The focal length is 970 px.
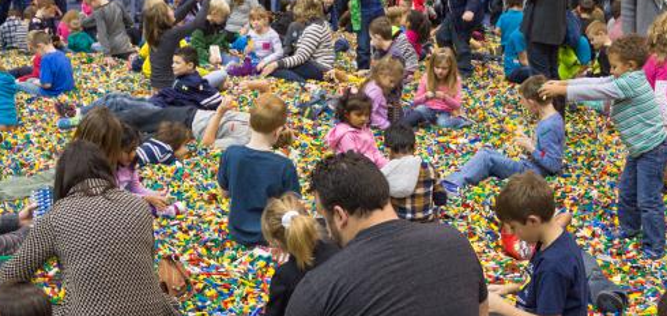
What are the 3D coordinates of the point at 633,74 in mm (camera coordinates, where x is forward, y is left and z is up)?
(6343, -1912, 536)

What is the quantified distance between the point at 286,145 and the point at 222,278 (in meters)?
1.94

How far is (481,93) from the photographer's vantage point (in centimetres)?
1099

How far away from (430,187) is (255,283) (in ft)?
4.23

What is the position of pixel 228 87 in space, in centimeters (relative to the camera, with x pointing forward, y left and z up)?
(1090, 119, 79)

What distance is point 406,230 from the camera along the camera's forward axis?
3291mm

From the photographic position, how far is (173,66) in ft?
31.7

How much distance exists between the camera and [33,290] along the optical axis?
3832 millimetres

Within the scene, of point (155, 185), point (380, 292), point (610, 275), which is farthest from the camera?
point (155, 185)

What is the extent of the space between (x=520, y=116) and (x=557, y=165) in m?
2.16

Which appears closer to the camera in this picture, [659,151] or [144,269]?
[144,269]

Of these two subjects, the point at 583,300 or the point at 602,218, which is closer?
the point at 583,300

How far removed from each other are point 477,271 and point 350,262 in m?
0.50

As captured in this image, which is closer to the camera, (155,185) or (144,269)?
(144,269)

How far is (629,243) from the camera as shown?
21.8ft

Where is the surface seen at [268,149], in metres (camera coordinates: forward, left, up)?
(6.25, 0.42, 0.06)

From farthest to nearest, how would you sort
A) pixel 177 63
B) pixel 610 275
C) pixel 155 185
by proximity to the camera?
pixel 177 63 → pixel 155 185 → pixel 610 275

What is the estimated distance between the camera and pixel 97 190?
468 centimetres

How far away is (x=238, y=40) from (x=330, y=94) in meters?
3.06

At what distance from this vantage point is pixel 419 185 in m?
6.19

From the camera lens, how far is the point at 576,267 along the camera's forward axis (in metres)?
4.67

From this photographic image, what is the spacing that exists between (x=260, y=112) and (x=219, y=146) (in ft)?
8.34

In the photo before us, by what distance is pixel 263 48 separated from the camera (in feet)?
38.6
